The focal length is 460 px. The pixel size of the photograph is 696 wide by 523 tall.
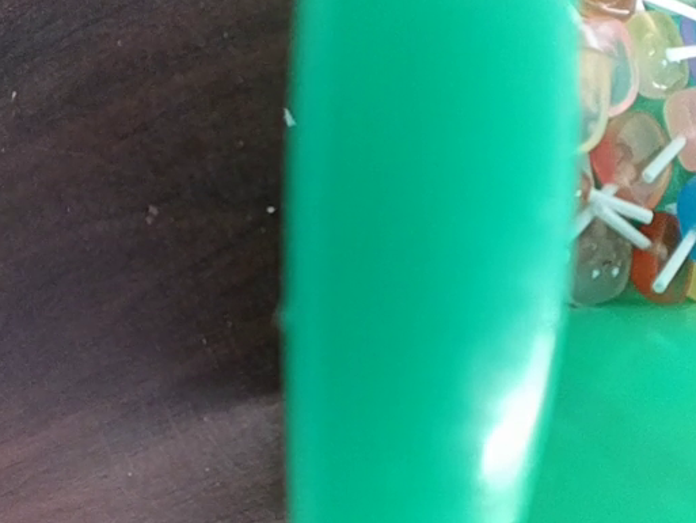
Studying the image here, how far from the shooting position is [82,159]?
0.096 metres

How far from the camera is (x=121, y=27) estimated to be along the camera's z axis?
9.0 centimetres

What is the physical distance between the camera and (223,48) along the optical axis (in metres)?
0.095

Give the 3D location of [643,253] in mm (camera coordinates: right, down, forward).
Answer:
(80, -3, 106)

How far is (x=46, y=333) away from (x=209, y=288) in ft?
0.161

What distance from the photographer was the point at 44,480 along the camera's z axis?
114mm

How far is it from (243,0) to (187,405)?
0.103m

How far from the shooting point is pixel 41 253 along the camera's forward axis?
0.099m

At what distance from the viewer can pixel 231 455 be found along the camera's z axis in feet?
0.393

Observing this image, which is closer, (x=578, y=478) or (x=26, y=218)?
(x=578, y=478)

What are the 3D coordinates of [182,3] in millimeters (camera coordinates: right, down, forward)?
(-39, -61, 91)

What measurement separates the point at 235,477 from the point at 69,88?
0.115 metres

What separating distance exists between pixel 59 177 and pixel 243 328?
61mm

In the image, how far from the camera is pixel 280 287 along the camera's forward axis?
0.362ft

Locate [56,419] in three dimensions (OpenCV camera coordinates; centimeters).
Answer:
(-8.6, 4.5, 11.0)

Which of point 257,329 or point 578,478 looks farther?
point 257,329

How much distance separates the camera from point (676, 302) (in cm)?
10.8

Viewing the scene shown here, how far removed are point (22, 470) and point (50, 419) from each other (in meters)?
0.028

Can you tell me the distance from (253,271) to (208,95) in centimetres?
4.3

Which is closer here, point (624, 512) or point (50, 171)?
point (624, 512)

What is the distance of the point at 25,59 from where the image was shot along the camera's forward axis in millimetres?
87
